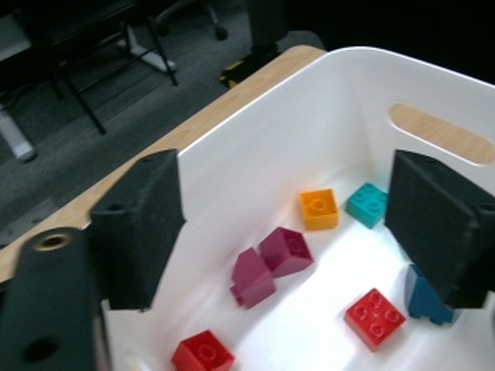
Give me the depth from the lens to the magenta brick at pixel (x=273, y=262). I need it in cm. Around 28.5 centimeters.
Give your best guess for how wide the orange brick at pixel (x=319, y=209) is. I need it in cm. Around 3.5 centimeters.
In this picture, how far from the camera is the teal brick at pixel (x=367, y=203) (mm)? Around 311 millimeters.
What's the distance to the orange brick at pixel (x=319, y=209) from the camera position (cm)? Around 31.1 centimeters.
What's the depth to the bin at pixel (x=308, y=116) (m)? Around 0.273 meters.
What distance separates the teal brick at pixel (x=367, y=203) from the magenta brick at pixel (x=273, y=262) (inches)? Around 4.1 inches.
